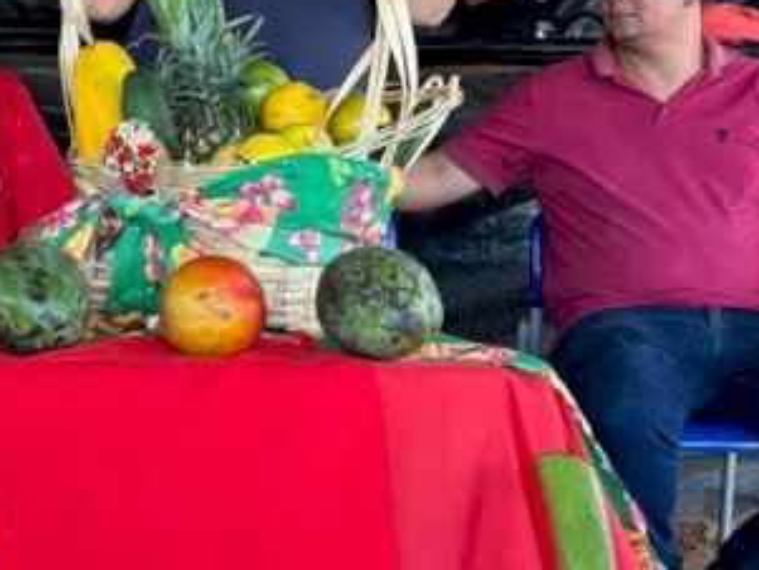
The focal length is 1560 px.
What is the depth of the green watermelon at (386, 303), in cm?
157.7
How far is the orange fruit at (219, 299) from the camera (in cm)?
158.6
